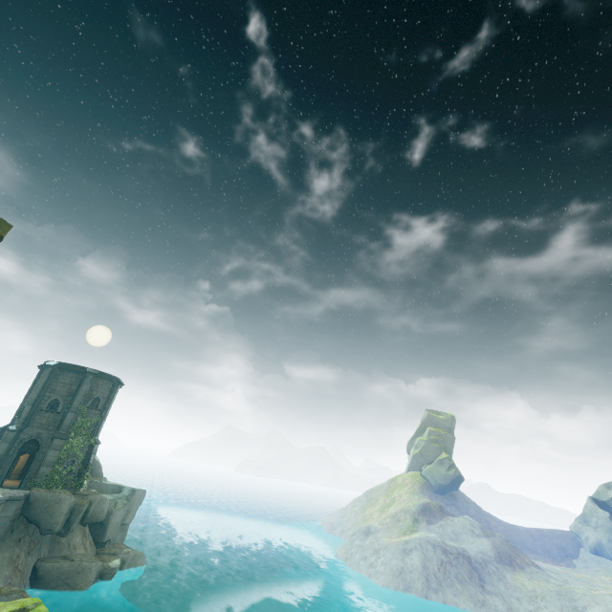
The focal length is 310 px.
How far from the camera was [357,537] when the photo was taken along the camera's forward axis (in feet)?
134

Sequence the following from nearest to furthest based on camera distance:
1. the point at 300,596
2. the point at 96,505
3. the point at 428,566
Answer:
the point at 96,505
the point at 428,566
the point at 300,596

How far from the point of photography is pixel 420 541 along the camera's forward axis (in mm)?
35625

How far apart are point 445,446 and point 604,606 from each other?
36.8 metres

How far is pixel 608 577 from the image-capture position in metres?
41.5

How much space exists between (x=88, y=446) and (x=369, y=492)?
55770mm

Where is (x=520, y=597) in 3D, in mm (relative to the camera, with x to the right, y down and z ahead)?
(21737, 29484, 30984)

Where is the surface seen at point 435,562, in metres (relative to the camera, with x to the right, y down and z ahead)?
(14.13, 28.00, 33.38)

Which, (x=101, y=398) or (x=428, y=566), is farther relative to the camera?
(x=428, y=566)

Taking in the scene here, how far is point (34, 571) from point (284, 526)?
191 ft

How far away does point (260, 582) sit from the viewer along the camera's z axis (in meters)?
42.3

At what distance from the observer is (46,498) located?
73.8 feet

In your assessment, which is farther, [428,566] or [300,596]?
[300,596]

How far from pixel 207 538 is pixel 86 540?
1744 inches

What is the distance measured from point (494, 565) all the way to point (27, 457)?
5019 cm

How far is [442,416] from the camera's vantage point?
69.2m

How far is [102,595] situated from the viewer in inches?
903

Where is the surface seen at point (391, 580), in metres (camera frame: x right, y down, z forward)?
(9.06, 29.11, 32.41)

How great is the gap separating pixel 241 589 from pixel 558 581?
1455 inches

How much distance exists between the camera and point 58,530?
22797 mm

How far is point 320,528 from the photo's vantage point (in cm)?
6150

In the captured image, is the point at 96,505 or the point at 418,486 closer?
the point at 96,505

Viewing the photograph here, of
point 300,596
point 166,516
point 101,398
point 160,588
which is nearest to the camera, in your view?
point 101,398
